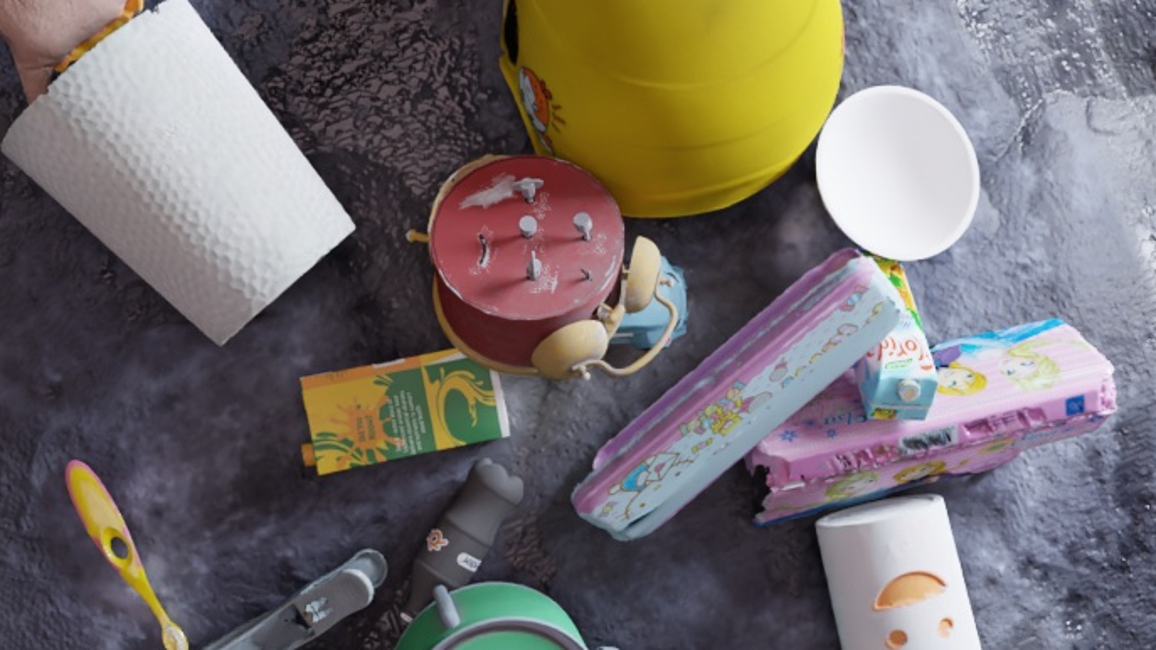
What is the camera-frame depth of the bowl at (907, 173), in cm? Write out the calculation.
Edge pixels: (897, 85), (897, 262)
Physical size parallel to the image plane ~ 11.1 cm
Size in the image = 262 - 85 = 177 px
Focal length ~ 1540 px
Depth = focal length * physical size / size in the image = 1540 * 11.1 / 177 = 96.6 cm
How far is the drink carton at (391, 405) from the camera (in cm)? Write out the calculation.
Edge pixels: (301, 447), (506, 406)
Physical size parallel to the image plane ~ 12.6 cm
Size in the image = sqrt((506 - 301)**2 + (447 - 406)**2) = 209 px
Depth = focal length * physical size / size in the image = 1540 * 12.6 / 209 = 92.8 cm
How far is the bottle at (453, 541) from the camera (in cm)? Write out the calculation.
Edge pixels: (505, 467), (403, 625)
Physical size parallel to the image plane ~ 11.4 cm
Size in the image = sqrt((505 - 403)**2 + (625 - 467)**2) = 188 px
Depth = focal length * physical size / size in the image = 1540 * 11.4 / 188 = 93.4 cm
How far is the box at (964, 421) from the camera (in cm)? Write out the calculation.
Edge pixels: (748, 461), (1112, 370)
Physical size parallel to the image plane ~ 23.3 cm
Size in the image = sqrt((1112 - 748)**2 + (461 - 370)**2) = 375 px
Depth = focal length * physical size / size in the image = 1540 * 23.3 / 375 = 95.7 cm
